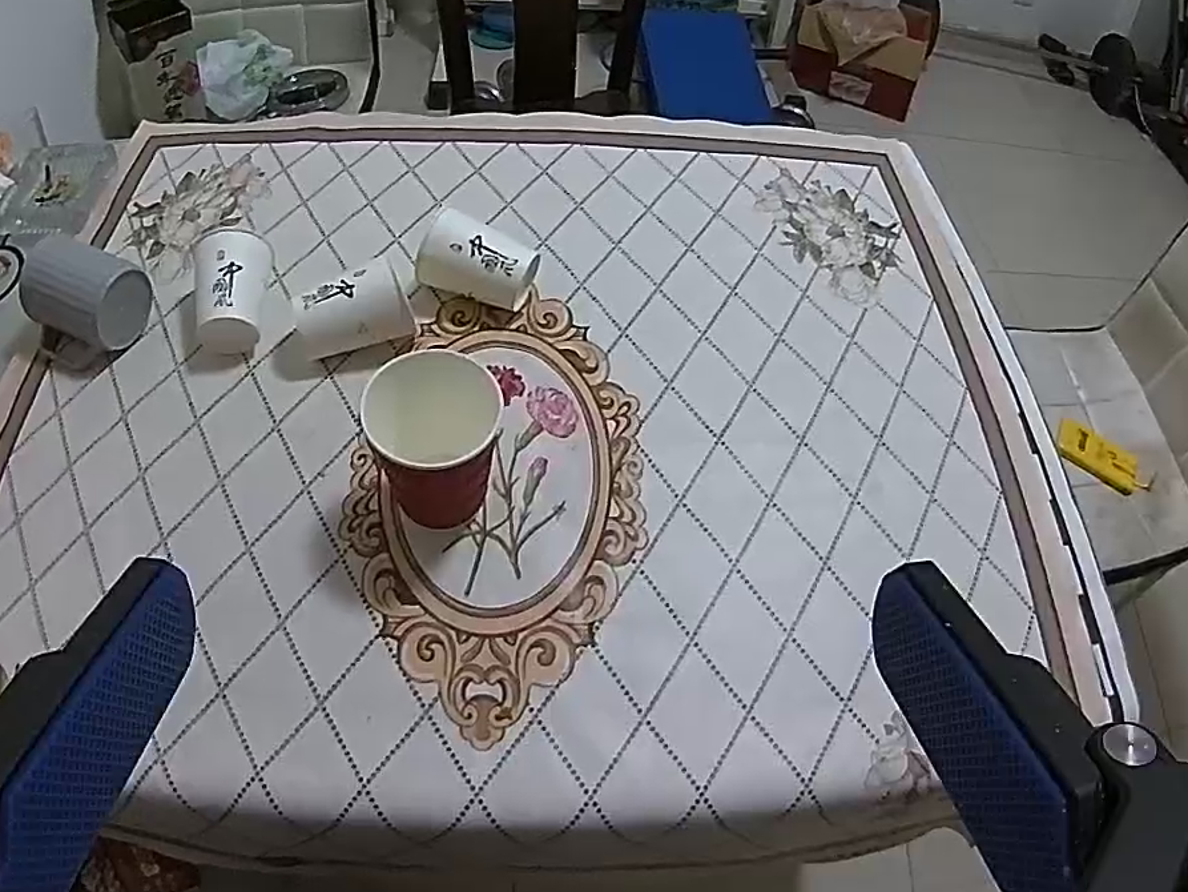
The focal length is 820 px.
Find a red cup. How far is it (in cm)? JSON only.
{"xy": [430, 410], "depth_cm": 50.2}
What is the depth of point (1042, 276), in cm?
182.2
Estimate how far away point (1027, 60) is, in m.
2.601
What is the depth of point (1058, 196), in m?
2.068
